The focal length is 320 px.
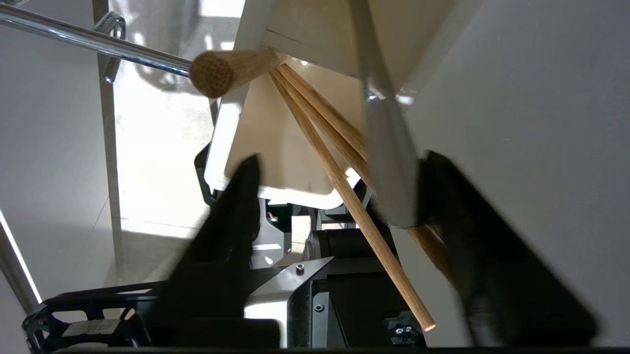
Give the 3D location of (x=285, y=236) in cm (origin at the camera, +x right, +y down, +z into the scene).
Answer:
(-7.1, 14.0, 84.0)

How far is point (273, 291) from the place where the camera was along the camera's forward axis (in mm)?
369

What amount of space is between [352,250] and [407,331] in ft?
0.409

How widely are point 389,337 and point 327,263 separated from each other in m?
0.109

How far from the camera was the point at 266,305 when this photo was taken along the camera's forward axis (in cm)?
36.1

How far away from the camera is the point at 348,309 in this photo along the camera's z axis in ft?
1.156

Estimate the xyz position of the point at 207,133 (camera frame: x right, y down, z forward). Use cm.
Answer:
(-29.5, -13.7, 90.3)

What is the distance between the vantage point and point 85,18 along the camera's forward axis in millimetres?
599

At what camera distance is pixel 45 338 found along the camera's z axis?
1.189 ft

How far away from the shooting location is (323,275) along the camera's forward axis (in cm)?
38.3

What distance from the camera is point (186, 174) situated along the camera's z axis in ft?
3.308

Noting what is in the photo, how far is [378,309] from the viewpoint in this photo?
1.161 ft

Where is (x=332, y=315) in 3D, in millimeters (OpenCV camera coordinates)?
(23, 147, 355)

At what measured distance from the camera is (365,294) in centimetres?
36.5
